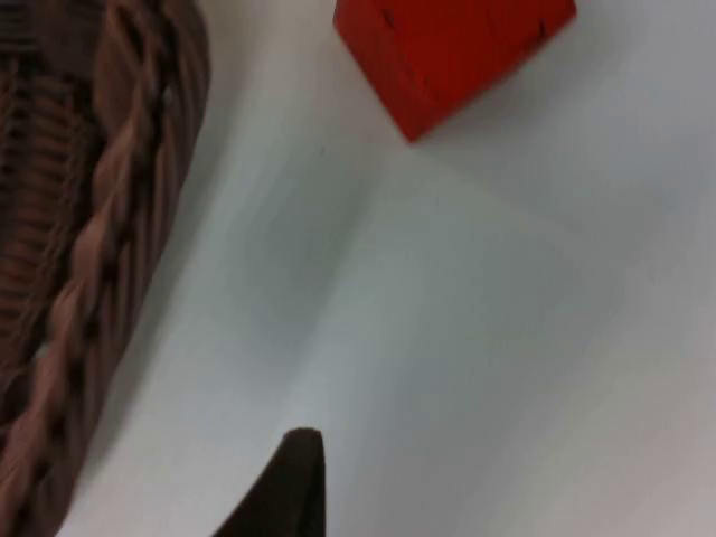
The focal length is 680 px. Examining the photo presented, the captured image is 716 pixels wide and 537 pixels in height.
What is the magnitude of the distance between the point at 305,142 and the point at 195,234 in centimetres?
4.8

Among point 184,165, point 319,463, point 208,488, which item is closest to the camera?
point 319,463

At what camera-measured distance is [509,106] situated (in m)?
0.235

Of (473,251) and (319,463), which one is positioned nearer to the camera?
(319,463)

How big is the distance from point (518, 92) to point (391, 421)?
0.398 feet

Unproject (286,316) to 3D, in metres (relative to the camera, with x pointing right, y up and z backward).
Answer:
(-0.024, -0.009, -0.230)

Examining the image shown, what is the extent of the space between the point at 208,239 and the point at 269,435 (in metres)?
0.069

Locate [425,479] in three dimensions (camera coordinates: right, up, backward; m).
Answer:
(0.024, -0.066, -0.236)

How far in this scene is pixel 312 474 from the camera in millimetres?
94

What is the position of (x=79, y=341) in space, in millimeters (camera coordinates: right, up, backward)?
(-67, -13, -166)

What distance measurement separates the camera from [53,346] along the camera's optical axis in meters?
0.167

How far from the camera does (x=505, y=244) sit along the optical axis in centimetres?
23.6

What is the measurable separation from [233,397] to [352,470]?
0.157 ft

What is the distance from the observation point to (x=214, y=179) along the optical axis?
0.743 feet

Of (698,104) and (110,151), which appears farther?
(698,104)

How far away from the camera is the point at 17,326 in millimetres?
207

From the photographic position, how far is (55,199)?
0.208 metres

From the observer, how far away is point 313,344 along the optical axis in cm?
23.1

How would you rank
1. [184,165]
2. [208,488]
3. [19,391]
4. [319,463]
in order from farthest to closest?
[208,488], [19,391], [184,165], [319,463]

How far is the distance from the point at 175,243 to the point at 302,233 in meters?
0.042

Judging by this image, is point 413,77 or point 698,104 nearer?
point 413,77

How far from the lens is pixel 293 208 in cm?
22.9
